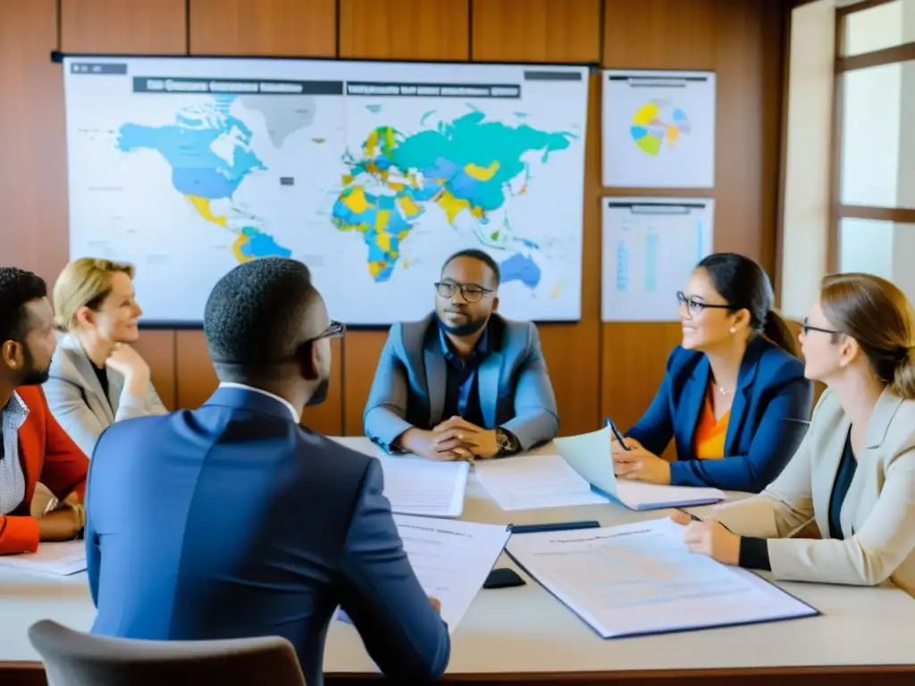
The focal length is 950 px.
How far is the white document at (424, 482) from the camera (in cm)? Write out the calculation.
Edge pixels: (379, 459), (469, 468)
True size ≈ 23.5 cm
Size in pixels = √((469 − 379)² + (468 − 459)²) = 90 px
Distance from the camera = focal length × true size / size in pixels = 950 × 23.5 / 90 = 248.1 cm
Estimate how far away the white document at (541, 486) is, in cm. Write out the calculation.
Edge pixels: (474, 466), (608, 502)
True size ≈ 36.7 cm
Size in pixels = √((608 − 474)² + (502 − 466)²) = 139 px
Distance from the camera = focal length × true size / size in pixels = 950 × 36.7 / 139 = 250.8 cm
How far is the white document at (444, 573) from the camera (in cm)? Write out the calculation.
Edge pixels: (451, 519), (451, 633)
True size ≈ 23.0 cm
Size in pixels = 633 − 519 = 114 px
Distance from the camera = focal length × true size / size in pixels = 950 × 23.0 / 114 = 191.7 cm
